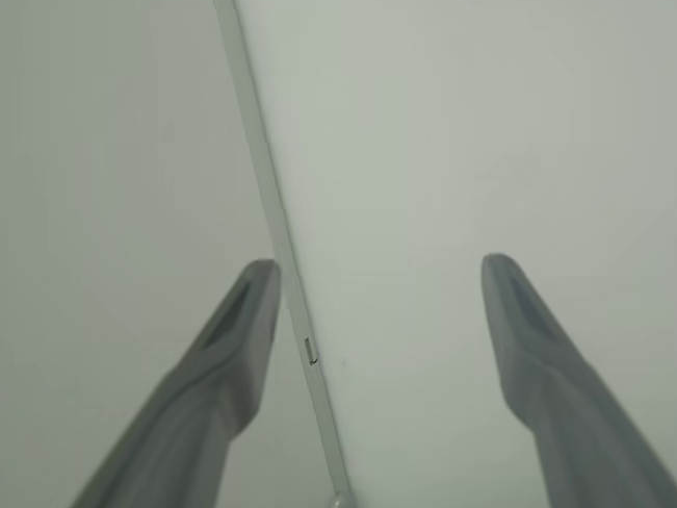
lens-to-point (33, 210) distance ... 45.9 cm
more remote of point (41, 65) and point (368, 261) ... point (368, 261)
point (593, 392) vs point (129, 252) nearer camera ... point (593, 392)
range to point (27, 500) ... 44.5 cm
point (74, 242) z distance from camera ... 48.4 cm
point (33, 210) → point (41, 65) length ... 13.0 cm
